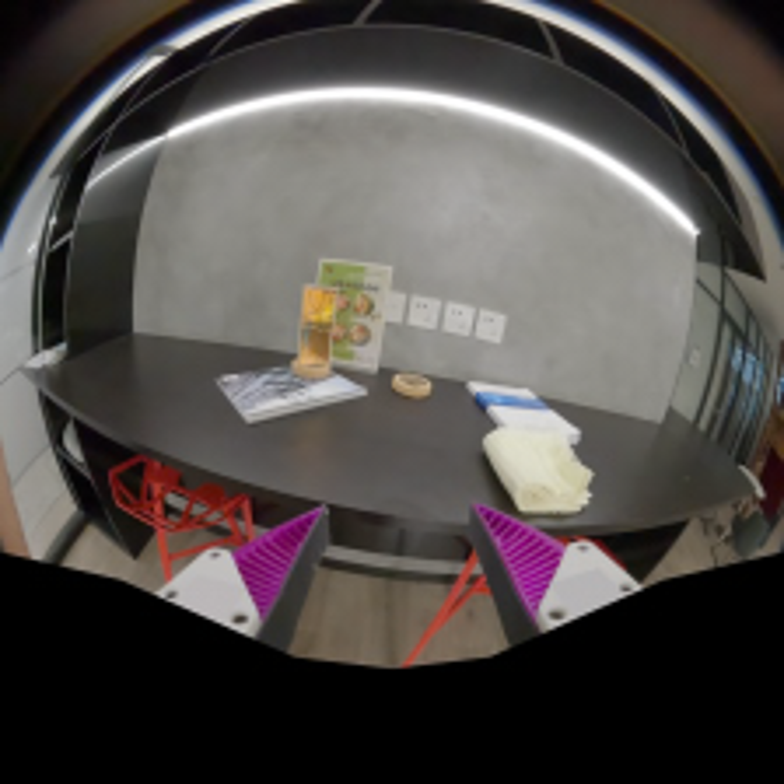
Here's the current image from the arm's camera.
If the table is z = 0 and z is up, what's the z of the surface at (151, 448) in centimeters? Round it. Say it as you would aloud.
zero centimetres

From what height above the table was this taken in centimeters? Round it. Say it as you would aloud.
twenty-nine centimetres

